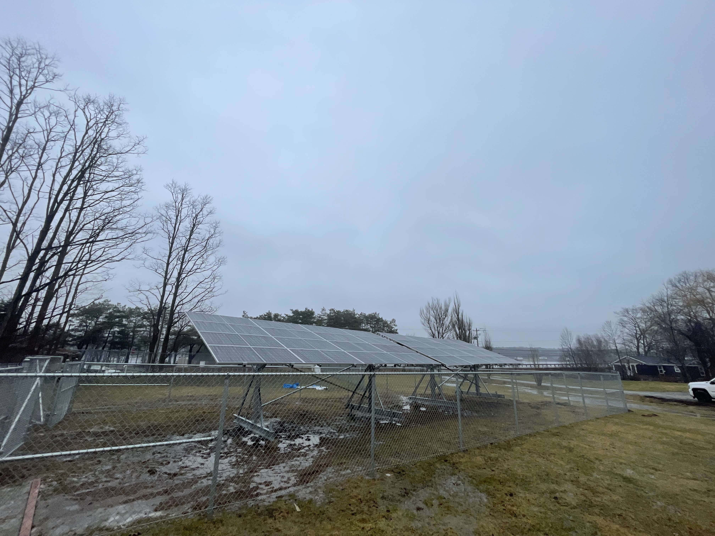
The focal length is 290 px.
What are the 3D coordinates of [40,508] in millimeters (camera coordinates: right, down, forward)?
(-4325, 3283, 4004)

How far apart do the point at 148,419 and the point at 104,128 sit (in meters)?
15.1

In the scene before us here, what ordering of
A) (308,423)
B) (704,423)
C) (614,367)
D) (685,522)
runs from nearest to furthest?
(685,522) → (308,423) → (704,423) → (614,367)

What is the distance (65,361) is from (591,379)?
71.5ft

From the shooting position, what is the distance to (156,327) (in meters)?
23.1

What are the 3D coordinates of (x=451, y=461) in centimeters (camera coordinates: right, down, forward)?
(202, 417, 629)

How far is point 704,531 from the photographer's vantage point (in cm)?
411

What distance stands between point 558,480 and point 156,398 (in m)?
13.1

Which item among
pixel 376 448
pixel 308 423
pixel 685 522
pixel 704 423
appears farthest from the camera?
pixel 704 423

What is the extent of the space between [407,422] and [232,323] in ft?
21.3

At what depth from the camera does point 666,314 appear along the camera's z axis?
121 ft

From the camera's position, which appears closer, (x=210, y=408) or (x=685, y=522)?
(x=685, y=522)

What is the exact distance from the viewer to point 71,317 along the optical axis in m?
26.2

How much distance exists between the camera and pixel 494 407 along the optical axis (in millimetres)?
12883

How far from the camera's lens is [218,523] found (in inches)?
147

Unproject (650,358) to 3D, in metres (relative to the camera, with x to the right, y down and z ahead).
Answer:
(43.18, 13.40, 43.22)

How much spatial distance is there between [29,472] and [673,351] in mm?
53225

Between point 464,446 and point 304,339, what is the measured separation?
516 centimetres

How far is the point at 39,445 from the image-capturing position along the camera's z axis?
245 inches

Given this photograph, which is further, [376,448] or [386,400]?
[386,400]

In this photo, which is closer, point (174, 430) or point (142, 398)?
point (174, 430)

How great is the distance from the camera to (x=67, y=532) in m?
3.47

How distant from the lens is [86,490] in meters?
4.56
